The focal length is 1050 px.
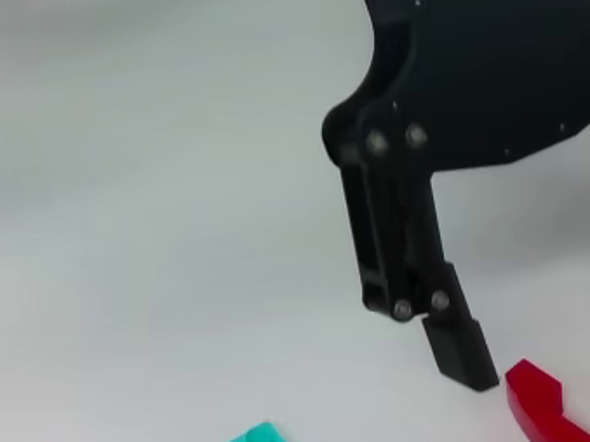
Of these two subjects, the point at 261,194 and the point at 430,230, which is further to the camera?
the point at 261,194

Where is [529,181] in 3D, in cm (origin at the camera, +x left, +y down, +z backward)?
(-9.5, -1.6, -43.7)

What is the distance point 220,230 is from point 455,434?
0.473ft

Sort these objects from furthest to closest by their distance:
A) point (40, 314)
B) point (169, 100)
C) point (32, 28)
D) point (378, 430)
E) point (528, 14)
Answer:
point (32, 28), point (169, 100), point (40, 314), point (378, 430), point (528, 14)

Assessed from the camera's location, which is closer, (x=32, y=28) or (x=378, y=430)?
(x=378, y=430)

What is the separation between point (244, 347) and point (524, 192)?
0.426ft

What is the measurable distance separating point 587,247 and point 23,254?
0.24m

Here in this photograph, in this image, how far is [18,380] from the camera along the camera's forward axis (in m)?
0.41

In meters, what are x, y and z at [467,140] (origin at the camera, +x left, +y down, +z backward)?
(-0.039, -0.018, -0.243)

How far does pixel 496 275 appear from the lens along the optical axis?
0.40 m

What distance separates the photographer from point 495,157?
0.24 meters

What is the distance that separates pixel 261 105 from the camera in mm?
514

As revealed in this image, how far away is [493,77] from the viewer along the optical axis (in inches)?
9.45

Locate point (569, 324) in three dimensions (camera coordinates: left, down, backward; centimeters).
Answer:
(-9.5, 3.6, -37.9)

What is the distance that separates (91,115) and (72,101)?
21 millimetres

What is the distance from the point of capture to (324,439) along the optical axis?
363mm

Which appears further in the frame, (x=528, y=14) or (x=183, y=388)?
(x=183, y=388)

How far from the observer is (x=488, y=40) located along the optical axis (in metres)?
0.24

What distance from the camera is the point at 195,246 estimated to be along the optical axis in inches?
17.61

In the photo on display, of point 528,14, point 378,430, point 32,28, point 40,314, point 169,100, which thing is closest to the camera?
point 528,14

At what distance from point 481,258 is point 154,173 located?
0.534ft

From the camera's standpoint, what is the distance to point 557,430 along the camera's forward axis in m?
0.34

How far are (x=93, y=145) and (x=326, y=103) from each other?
0.386 ft
